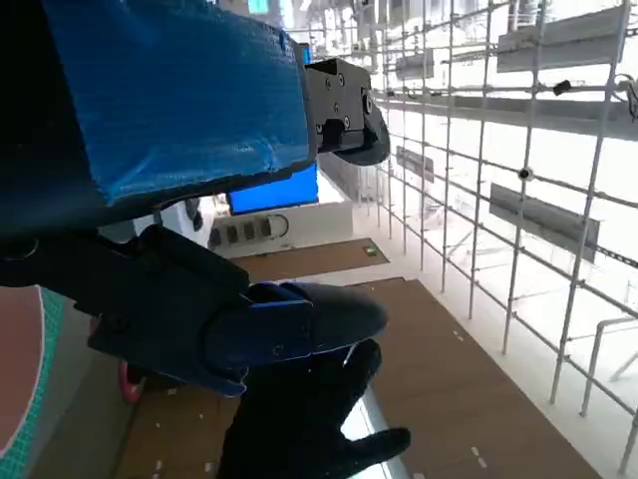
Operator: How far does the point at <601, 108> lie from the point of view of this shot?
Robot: around 195.2 cm
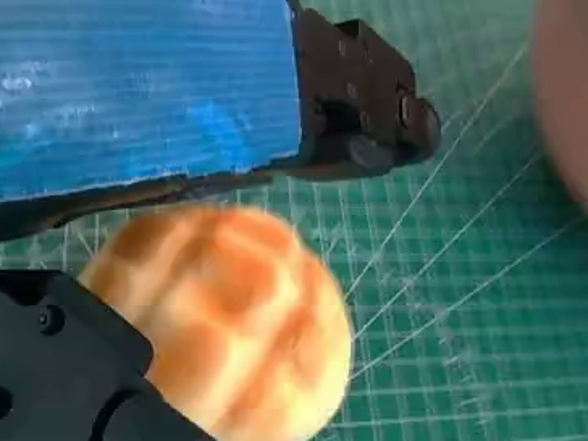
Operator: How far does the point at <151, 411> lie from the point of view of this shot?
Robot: around 8.8 cm
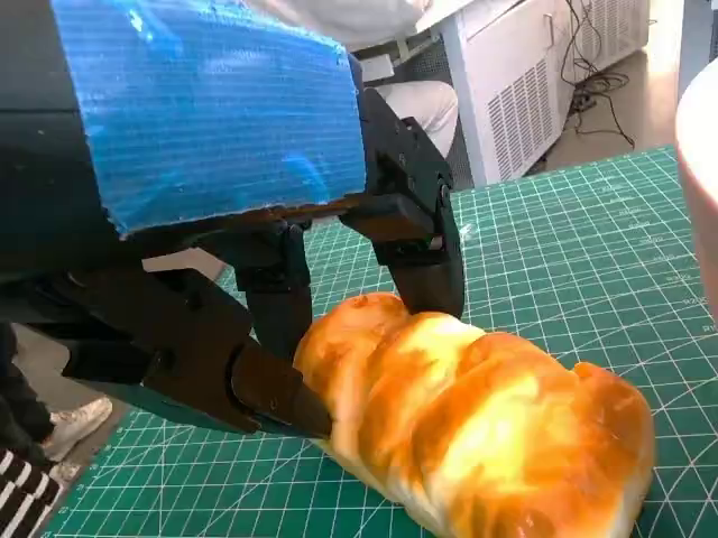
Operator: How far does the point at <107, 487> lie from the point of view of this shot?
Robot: around 18.9 cm
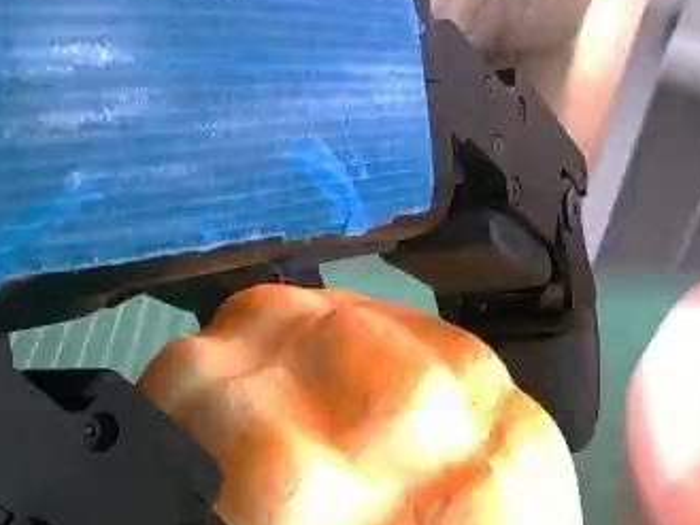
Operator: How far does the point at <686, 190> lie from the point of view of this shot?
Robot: around 115.8 cm
